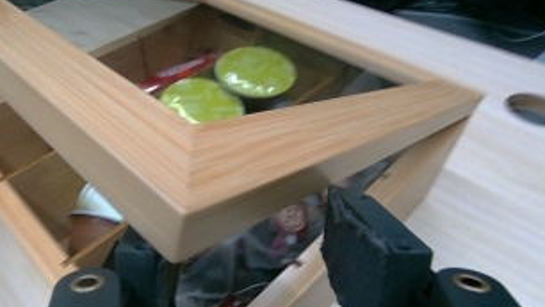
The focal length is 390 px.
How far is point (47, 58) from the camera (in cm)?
10.4
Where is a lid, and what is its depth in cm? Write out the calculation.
Pixel: (255, 70)
Endpoints: (216, 72), (294, 72)
Size in the image = 294 - 216 = 78 px
True size ≈ 5.3 cm
Distance = focal length × true size / size in the image = 390 × 5.3 / 78 = 26.5 cm
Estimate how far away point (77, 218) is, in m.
0.207
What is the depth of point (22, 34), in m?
0.120
